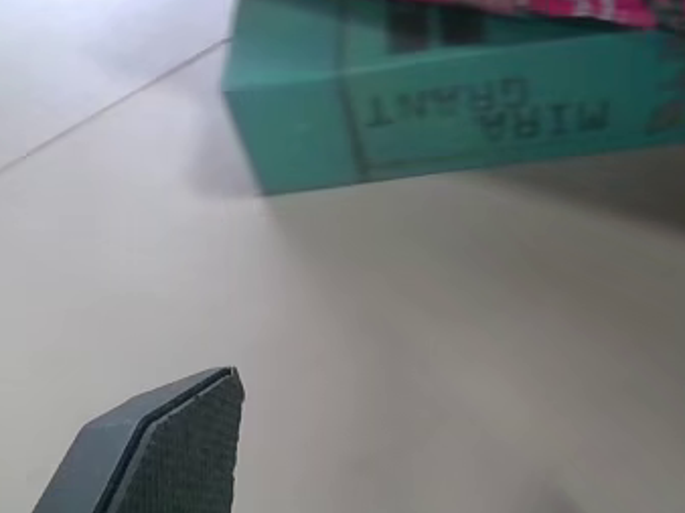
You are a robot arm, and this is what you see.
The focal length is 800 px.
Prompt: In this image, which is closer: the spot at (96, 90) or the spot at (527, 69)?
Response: The spot at (527, 69).

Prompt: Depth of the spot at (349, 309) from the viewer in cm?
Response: Around 17.5 cm.

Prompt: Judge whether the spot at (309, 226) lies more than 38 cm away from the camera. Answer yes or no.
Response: No

